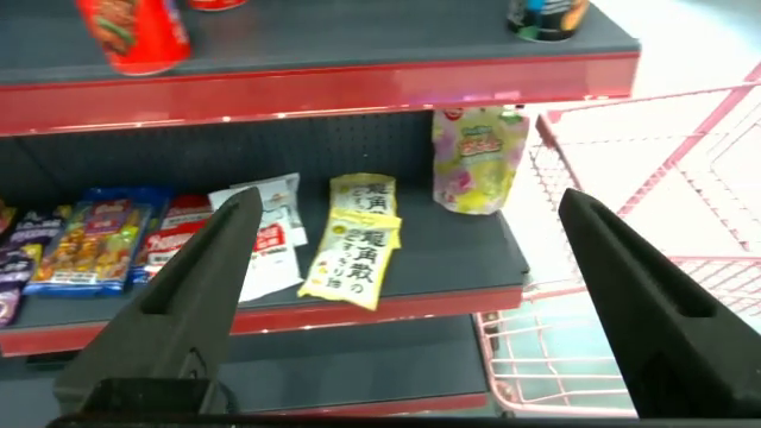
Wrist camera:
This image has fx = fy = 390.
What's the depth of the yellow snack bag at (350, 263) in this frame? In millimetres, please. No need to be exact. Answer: around 659 millimetres
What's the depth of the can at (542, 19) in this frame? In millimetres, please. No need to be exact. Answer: around 336 millimetres
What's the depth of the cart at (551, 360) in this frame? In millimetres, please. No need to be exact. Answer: around 1019 millimetres
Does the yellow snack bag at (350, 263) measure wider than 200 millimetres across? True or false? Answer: false
